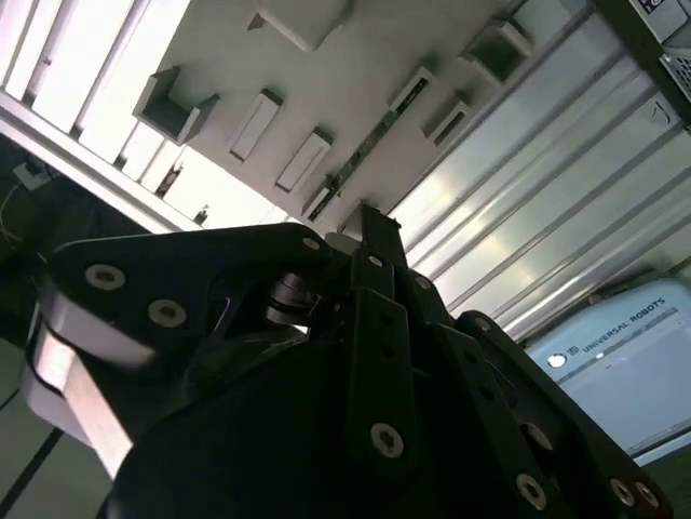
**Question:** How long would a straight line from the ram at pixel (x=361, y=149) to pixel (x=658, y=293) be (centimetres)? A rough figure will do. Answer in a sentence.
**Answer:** The vector from the ram at pixel (x=361, y=149) to pixel (x=658, y=293) has a length of 28 cm.

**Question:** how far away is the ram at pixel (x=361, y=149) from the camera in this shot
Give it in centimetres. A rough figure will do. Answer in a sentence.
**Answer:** The ram at pixel (x=361, y=149) has a depth from the camera of 34 cm.

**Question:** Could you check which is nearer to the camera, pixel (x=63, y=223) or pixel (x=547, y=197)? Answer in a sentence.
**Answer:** Of pixel (x=63, y=223) and pixel (x=547, y=197), the camera is closer to pixel (x=547, y=197).

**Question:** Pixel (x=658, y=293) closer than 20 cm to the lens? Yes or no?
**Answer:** No

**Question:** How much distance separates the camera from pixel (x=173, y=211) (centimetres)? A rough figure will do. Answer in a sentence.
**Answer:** The distance from the camera to pixel (x=173, y=211) comes out to 38 cm.

